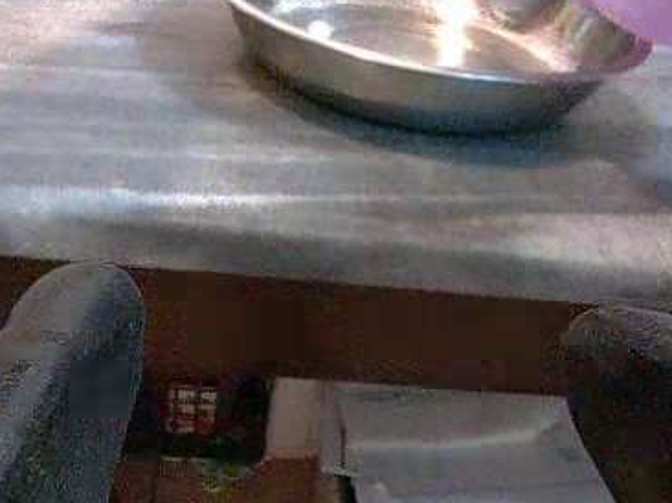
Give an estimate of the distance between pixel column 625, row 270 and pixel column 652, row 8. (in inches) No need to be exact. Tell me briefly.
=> ~3 in
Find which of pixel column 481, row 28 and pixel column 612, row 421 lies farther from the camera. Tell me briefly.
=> Pixel column 481, row 28 is deeper.
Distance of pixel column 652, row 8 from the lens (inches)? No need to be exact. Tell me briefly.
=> I'd say 9 in.
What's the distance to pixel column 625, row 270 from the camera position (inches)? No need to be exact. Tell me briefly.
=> Depth: 8 in.
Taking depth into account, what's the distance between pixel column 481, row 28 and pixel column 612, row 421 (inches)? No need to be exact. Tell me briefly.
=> Approximately 10 in.
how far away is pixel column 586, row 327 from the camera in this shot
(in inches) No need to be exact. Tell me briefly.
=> Roughly 4 in from the viewpoint.
